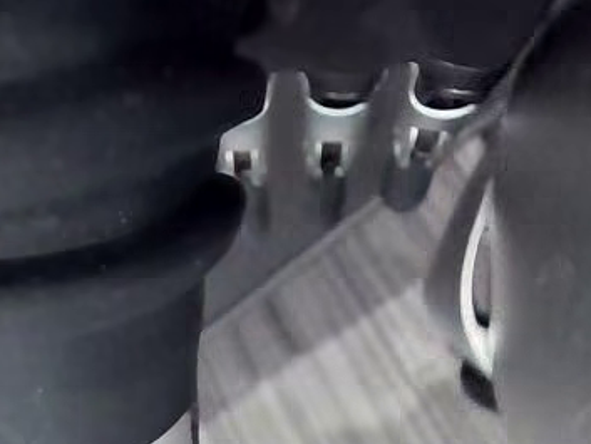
Input: How far apart, point to point, are point (469, 72) and point (387, 344)?
a) 2.722 m
b) 5.929 m
c) 0.574 m
d) 1.250 m
Output: c) 0.574 m
Input: Tell me how far into the scene point (10, 324) sits, measured from the camera.
a) 0.090 m
b) 0.136 m
c) 0.060 m
d) 0.040 m
Output: c) 0.060 m
Input: How much more distant from the viewpoint is point (538, 342) than point (113, 255)?
a) 0.014 m
b) 0.029 m
c) 0.125 m
d) 0.061 m
Output: b) 0.029 m
Input: From where this photo was taken, how far away is point (409, 131)?
a) 0.297 m
b) 0.117 m
c) 0.186 m
d) 0.073 m
Output: b) 0.117 m
